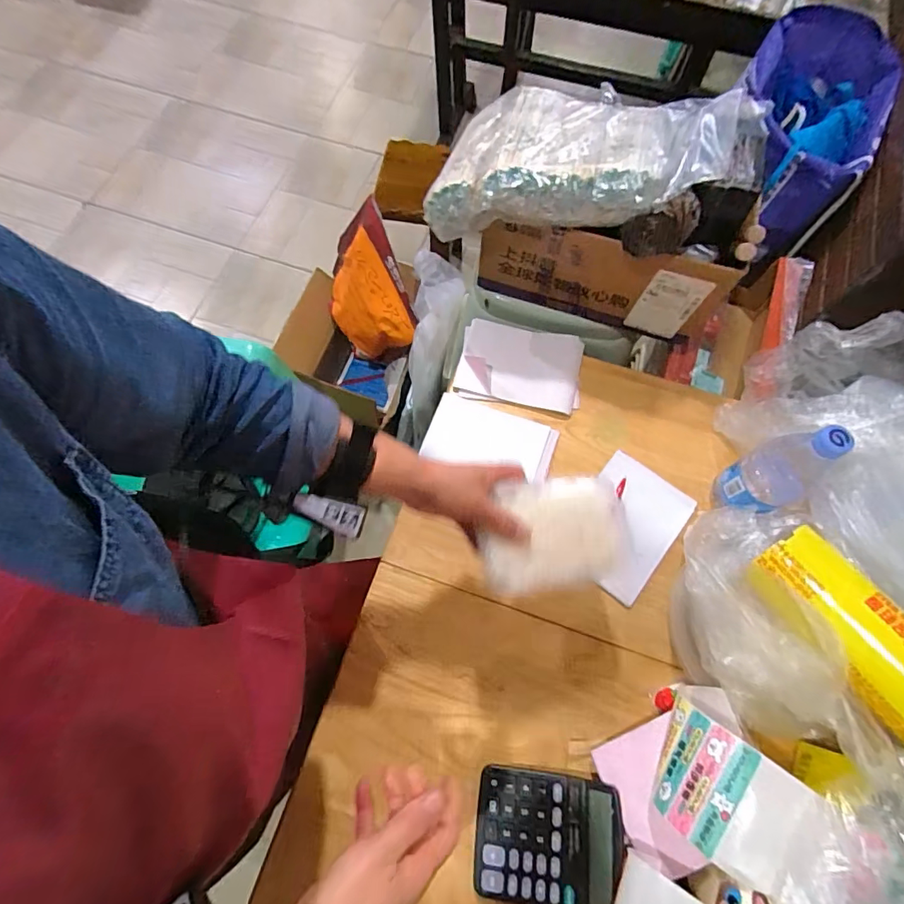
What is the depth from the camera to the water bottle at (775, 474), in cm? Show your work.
Edge pixels: (717, 506), (849, 430)
Actual size across the line of sight ~ 17.2 cm
Size in pixels = sqrt((849 - 717)**2 + (506 - 430)**2) = 152 px
Focal length ~ 490 px
Distance from the camera = focal length * actual size / size in pixels = 490 * 17.2 / 152 = 55.4 cm
